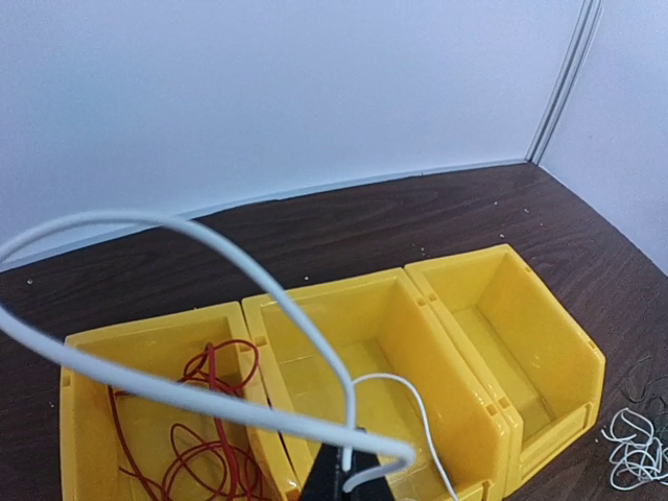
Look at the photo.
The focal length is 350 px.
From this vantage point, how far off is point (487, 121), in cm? 57.9 centimeters
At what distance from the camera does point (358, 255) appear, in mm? 381 millimeters
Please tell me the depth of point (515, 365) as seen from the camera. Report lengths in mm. 297 millimeters
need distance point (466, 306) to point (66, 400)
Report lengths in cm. 34.1 centimeters
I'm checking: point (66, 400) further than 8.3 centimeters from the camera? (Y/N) Y
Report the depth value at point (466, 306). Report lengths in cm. 33.8 centimeters
